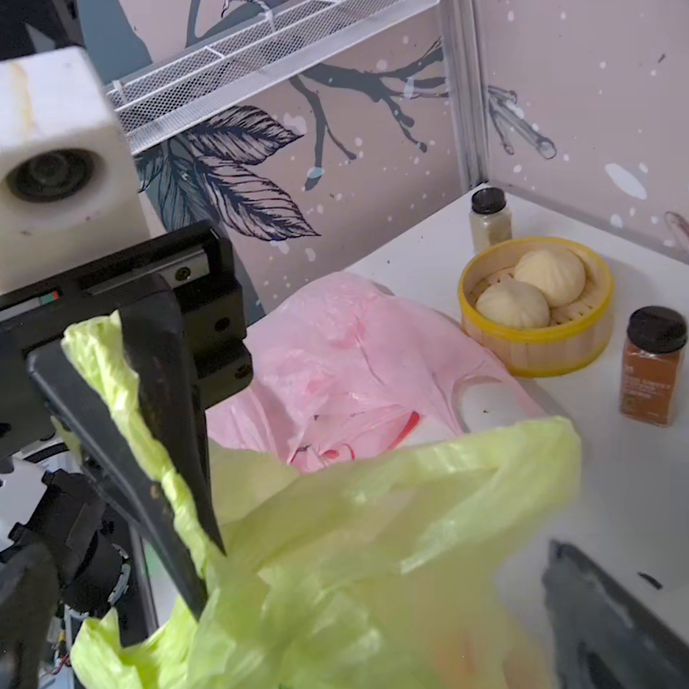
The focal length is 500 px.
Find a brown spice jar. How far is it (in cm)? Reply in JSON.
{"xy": [653, 354], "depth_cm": 42.8}
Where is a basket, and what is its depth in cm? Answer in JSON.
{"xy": [550, 351], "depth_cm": 52.7}
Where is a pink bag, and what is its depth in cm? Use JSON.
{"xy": [363, 362], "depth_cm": 63.7}
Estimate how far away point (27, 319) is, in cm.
15.0
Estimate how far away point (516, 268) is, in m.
0.612
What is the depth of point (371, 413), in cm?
57.1
